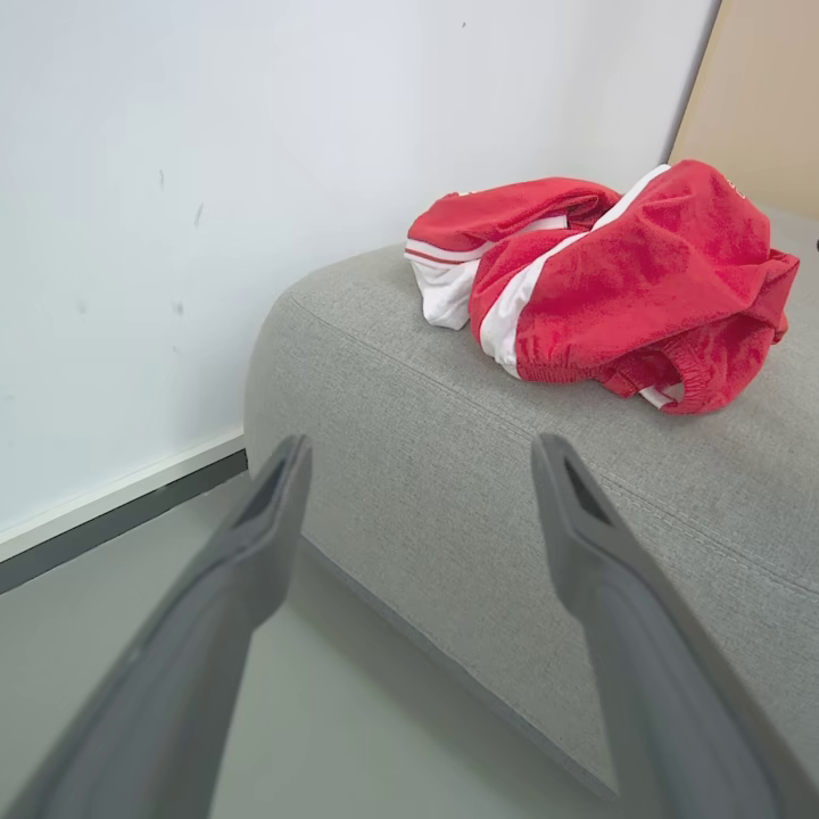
How far does the clothing at (622, 291) extend at its longest? Give it in centimetres. Answer in JSON.

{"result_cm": 25.9}

